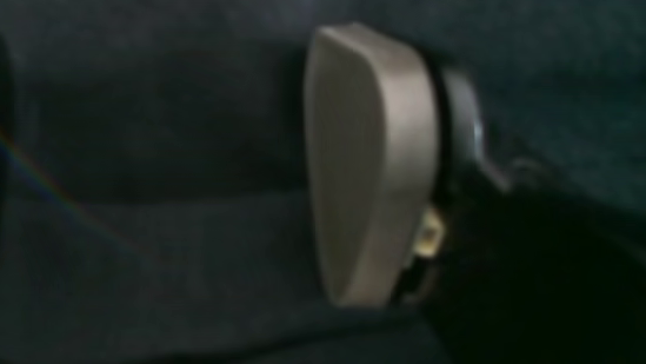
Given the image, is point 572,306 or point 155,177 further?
point 155,177

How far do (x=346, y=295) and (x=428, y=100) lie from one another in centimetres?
2.9

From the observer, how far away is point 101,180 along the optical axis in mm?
109

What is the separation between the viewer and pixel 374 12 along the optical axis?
0.11 meters

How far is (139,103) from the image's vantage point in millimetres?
106

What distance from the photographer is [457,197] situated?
86 mm

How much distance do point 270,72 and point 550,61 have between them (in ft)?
0.17

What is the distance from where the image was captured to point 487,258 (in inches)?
3.33

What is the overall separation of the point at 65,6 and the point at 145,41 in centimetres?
1.5

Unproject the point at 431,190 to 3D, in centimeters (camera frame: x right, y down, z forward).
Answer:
(1.3, 0.1, 8.7)

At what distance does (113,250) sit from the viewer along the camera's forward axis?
11.2 cm

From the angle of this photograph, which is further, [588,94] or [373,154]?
[588,94]

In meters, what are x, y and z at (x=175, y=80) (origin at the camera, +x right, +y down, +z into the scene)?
(-0.025, -0.017, 0.106)

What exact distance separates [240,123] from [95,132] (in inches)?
1.00

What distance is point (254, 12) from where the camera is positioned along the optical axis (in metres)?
0.10

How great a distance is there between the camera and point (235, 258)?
0.380 feet

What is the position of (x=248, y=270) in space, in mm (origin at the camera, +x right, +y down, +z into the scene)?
(-14, 16, 116)

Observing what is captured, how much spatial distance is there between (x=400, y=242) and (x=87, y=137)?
55 mm

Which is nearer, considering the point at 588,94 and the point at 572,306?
the point at 572,306

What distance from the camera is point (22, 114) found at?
10.2 cm
